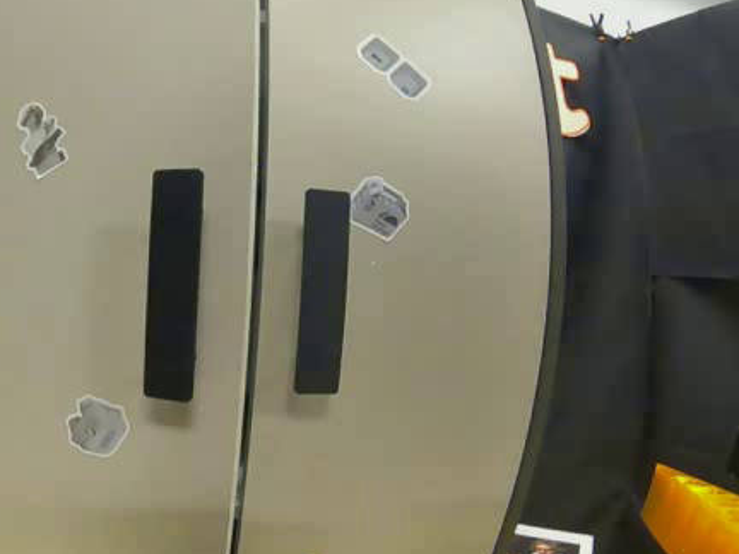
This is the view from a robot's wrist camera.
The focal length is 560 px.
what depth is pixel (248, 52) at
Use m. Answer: That's 0.315 m.
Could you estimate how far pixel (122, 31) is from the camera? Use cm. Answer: I'd estimate 30.3 cm.
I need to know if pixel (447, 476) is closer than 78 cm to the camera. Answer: Yep.
